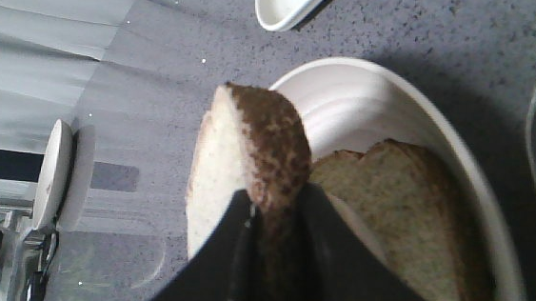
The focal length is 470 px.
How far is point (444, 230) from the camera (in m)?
0.145
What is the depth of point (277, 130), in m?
0.114
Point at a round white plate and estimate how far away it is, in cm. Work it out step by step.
Location: (57, 159)
Endpoints: (40, 227), (66, 124)
Span in pixels = √((66 − 40)² + (227 − 124)²) = 106 px
Physical span ≈ 20.3 cm
Distance = focal length × physical span ÷ span in pixels = 470 × 20.3 ÷ 106 = 90.0 cm
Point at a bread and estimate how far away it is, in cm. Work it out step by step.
Location: (400, 188)
Endpoints: (359, 153), (490, 298)
Span in pixels = √((490 − 359)² + (298 − 153)²) = 195 px
Physical span ≈ 6.5 cm
Distance = focal length × physical span ÷ span in pixels = 470 × 6.5 ÷ 195 = 15.7 cm
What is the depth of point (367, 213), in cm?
17.1
